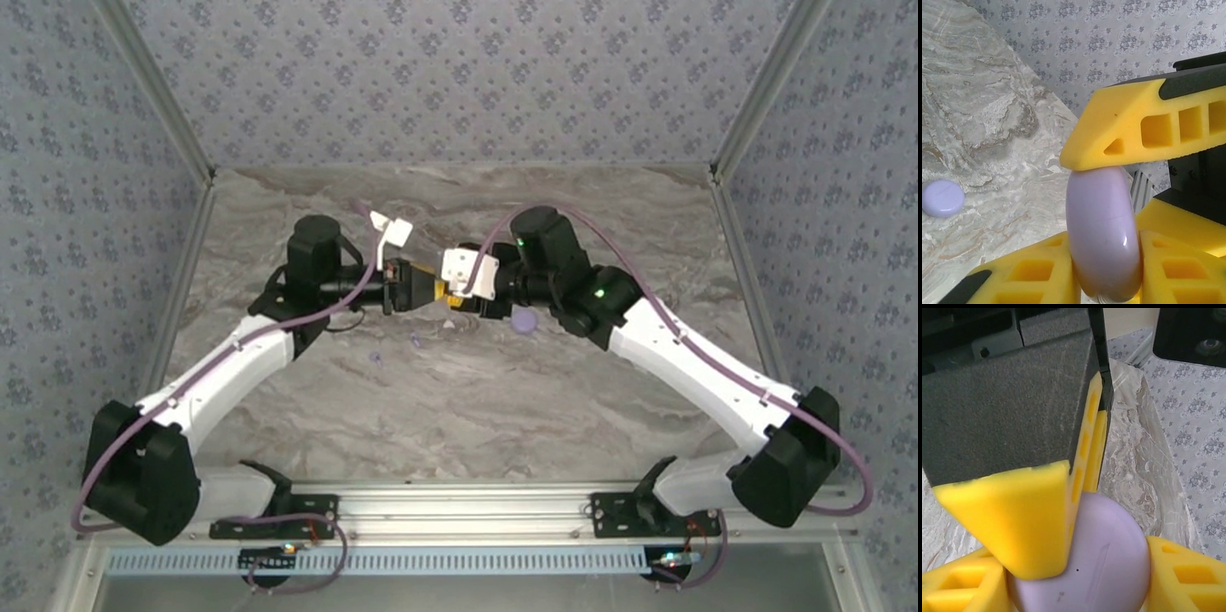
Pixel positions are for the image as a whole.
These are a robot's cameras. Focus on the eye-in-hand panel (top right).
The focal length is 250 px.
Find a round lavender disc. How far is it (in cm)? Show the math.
Pixel: (941, 197)
Opposite edges: (941, 180), (941, 217)
Size in pixels = 217 - 180 = 37 px
True size ~ 4.7 cm
Depth = focal length * true size / size in pixels = 250 * 4.7 / 37 = 31.8 cm
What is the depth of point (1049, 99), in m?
0.648
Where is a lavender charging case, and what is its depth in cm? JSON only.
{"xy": [1104, 235], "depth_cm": 6.6}
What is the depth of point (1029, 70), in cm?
65.8
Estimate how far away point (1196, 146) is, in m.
0.083
